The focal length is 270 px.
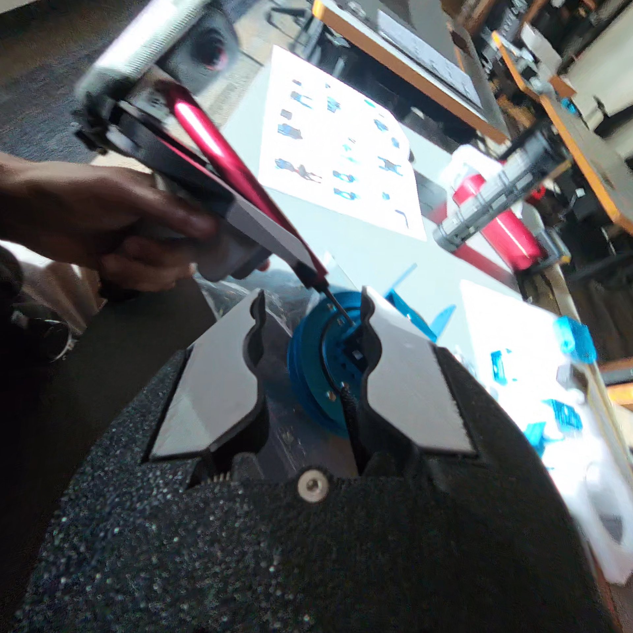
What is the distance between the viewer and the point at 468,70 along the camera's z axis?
1.118m

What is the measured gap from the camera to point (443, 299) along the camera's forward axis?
40.7cm

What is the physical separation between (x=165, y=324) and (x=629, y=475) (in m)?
0.662

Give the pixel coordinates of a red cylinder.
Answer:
(497, 222)

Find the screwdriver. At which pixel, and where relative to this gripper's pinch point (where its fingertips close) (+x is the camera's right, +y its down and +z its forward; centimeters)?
(219,143), offset (-6.4, -10.0, 2.5)

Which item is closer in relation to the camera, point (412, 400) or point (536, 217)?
point (412, 400)

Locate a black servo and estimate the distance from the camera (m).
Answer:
(352, 346), 0.191 m

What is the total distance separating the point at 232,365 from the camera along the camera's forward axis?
8.5 cm

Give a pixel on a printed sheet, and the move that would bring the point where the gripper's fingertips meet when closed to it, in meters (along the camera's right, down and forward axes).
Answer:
[335,143], offset (0.034, -0.284, 0.308)

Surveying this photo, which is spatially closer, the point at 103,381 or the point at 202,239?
the point at 202,239

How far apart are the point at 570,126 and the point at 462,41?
0.858m

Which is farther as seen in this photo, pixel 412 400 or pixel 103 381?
pixel 103 381

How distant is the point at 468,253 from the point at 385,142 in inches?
10.64

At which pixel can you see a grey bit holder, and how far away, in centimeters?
[497,192], 37.6 centimeters

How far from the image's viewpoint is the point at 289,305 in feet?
0.960

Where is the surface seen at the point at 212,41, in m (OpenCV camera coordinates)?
(-0.065, -0.173, 0.167)

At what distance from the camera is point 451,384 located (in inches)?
3.06

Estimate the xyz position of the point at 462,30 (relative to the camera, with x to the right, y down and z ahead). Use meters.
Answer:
(0.812, -1.591, 1.479)

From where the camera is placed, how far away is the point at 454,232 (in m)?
0.439

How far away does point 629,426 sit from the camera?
6.084 ft

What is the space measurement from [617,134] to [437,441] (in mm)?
6377

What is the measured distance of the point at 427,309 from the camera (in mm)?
382
